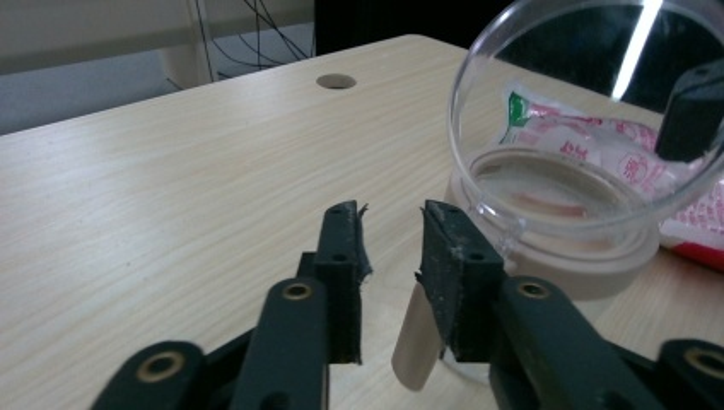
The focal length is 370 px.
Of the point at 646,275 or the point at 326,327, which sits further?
the point at 646,275

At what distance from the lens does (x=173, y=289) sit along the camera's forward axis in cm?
21.3

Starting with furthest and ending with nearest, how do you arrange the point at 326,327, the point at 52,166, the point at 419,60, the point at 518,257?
the point at 419,60 → the point at 52,166 → the point at 518,257 → the point at 326,327

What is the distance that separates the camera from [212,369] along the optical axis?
6.3 centimetres

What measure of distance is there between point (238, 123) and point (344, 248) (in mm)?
318

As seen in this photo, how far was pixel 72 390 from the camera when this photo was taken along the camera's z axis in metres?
0.169

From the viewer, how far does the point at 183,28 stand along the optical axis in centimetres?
147.7

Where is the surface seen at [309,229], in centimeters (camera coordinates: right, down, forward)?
(-3.6, 1.7, 25.8)

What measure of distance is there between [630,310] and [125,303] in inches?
11.64

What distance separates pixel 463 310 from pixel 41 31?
164.5cm

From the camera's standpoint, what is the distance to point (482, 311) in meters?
0.077

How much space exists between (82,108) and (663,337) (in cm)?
205.2

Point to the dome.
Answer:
(554, 216)

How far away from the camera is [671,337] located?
211 millimetres

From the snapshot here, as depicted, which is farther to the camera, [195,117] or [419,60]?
[419,60]

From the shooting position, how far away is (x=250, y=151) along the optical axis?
328 mm

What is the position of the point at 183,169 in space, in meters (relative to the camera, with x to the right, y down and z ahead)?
(-0.145, -0.029, 0.301)

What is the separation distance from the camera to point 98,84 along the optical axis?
1.794m

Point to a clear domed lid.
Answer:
(547,94)
